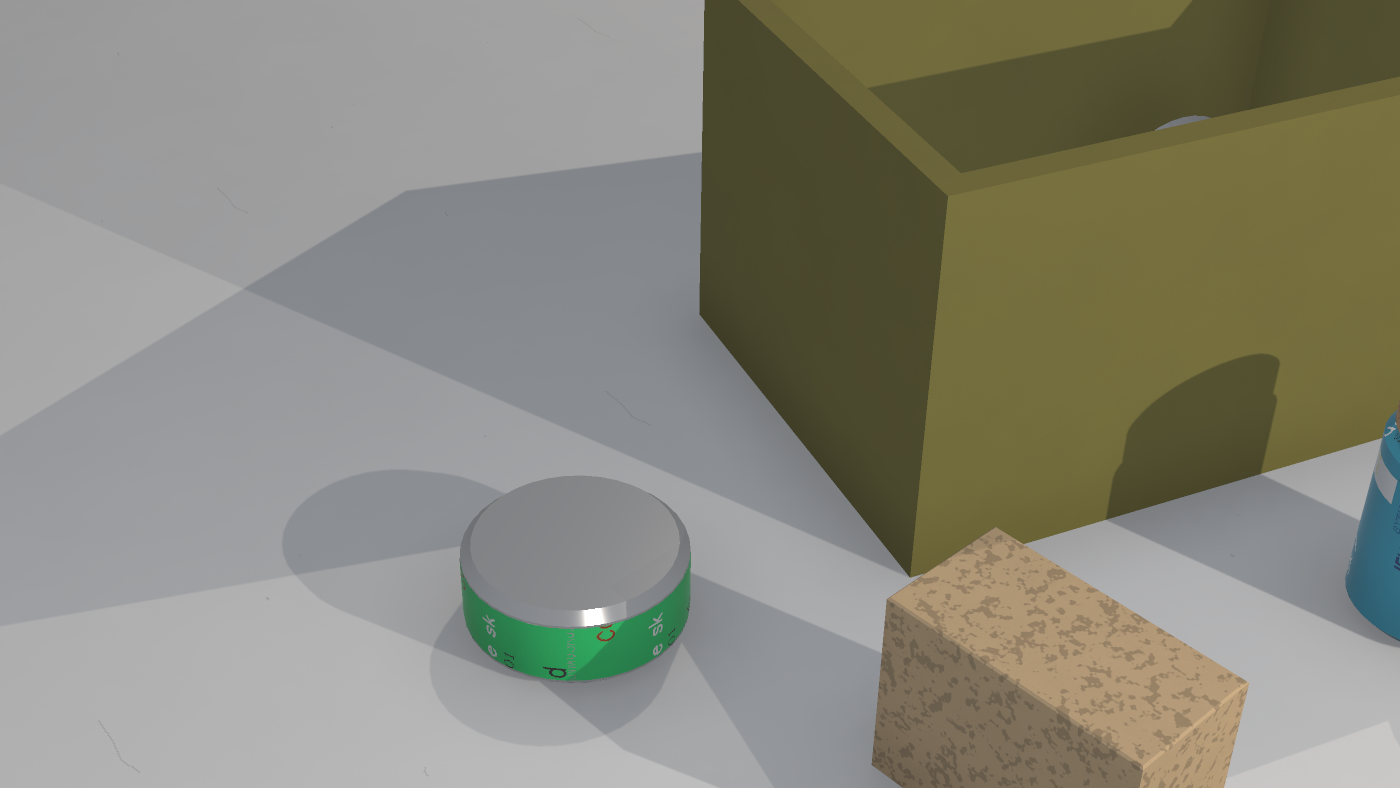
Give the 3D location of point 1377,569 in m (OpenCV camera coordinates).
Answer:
(0.249, 0.065, 0.739)

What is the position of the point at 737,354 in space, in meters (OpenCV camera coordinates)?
(0.017, -0.018, 0.890)

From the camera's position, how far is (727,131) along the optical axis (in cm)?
84.2

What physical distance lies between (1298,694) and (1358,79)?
12.45 inches

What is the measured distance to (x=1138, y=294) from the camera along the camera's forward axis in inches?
29.20

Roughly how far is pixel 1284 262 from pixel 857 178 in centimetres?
17.0

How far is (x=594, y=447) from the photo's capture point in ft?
2.76

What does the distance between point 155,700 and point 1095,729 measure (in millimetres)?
333

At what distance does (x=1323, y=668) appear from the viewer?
0.74m

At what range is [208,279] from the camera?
941 mm

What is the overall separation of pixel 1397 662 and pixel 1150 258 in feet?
0.58

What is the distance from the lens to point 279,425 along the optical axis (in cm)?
85.0

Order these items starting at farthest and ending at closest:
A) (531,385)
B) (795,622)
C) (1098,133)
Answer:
(1098,133), (531,385), (795,622)

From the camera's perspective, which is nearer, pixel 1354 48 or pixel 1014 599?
pixel 1014 599

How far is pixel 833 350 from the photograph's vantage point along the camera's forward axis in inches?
31.22

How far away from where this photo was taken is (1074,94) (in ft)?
3.05

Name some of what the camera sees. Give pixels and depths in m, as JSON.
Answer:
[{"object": "can", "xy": [575, 579], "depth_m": 0.719}]

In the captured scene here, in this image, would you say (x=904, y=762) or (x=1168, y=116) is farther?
(x=1168, y=116)
